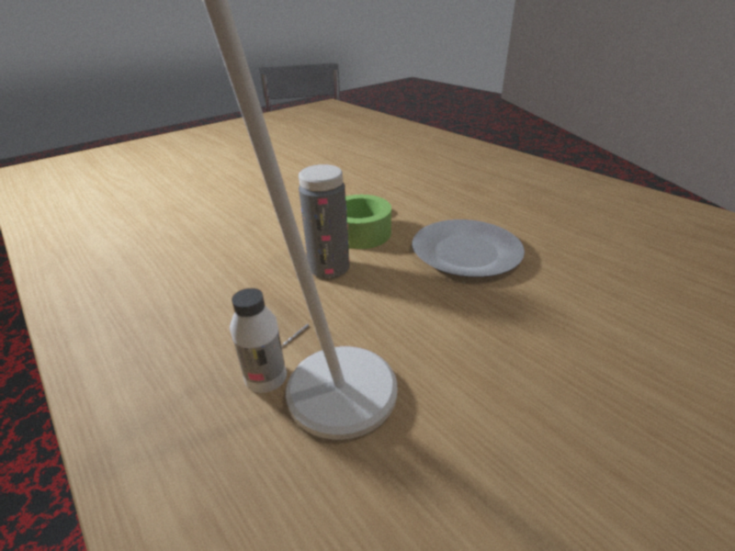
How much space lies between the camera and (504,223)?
751mm

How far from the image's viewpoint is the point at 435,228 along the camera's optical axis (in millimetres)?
717

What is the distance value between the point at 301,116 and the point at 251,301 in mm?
1097

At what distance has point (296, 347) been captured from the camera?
512mm

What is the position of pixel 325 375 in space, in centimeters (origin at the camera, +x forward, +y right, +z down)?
(45.2, -4.4, 10.5)

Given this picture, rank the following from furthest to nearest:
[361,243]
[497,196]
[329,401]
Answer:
1. [497,196]
2. [361,243]
3. [329,401]

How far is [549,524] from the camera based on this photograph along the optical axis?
34.2 cm

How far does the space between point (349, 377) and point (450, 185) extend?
22.33 inches

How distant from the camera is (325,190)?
1.792ft

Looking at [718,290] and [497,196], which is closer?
[718,290]

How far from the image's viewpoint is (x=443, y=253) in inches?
26.35

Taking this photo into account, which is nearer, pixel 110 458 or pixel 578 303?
pixel 110 458

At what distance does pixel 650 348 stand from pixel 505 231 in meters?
0.274

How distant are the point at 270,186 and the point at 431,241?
0.439 metres

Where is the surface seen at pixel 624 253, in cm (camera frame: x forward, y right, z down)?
(66.3, 39.6, -3.3)

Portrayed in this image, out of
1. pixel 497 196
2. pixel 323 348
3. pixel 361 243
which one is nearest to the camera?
pixel 323 348

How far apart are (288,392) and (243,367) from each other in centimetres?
5.5

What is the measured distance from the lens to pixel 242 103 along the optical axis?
0.247 meters

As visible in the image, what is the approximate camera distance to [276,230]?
0.749 meters

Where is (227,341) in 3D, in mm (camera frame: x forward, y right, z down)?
(524, -171, 80)

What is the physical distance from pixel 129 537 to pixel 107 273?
0.428 meters

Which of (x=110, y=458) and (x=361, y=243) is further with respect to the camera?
(x=361, y=243)

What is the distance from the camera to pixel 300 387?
1.438 ft
